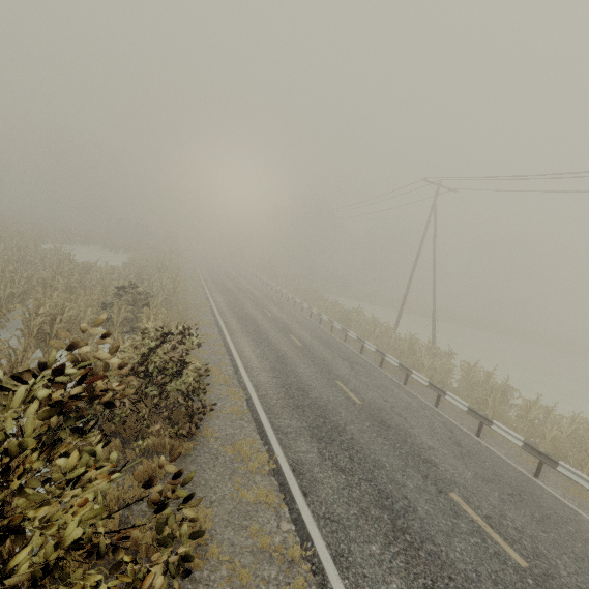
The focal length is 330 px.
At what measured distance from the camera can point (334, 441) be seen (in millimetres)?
8493

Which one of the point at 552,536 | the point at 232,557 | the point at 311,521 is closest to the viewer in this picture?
the point at 232,557

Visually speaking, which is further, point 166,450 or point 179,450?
point 166,450

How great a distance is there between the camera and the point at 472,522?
6568mm

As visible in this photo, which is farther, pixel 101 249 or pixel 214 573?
pixel 101 249

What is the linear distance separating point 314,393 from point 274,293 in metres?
24.4

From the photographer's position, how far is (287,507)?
20.3 ft

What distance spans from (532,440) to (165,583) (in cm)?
1401

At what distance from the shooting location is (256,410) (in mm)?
9400

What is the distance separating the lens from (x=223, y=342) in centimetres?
1509

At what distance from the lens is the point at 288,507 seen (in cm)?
619

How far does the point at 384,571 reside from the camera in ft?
16.8

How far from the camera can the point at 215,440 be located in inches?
308

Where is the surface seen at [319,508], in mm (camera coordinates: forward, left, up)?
(6168, -477, -4045)

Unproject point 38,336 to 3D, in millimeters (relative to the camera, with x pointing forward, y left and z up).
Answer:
(9937, 7557, -1275)

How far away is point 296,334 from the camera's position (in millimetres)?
18560

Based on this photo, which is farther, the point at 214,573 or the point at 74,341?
the point at 214,573

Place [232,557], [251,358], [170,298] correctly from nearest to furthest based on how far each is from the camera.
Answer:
[232,557] < [251,358] < [170,298]
